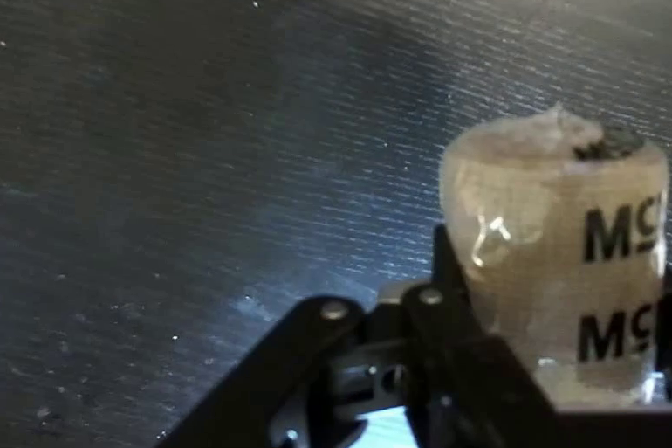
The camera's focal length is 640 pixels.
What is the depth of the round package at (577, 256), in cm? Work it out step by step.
Real size ≈ 4.6 cm
Opposite edges: (454, 252), (666, 259)
Apparent size = √((666 − 454)² + (259 − 252)²) = 212 px
Depth = focal length × real size ÷ apparent size = 640 × 4.6 ÷ 212 = 13.9 cm
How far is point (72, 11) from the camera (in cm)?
23.9
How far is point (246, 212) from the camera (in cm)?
28.3
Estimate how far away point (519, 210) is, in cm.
13.1
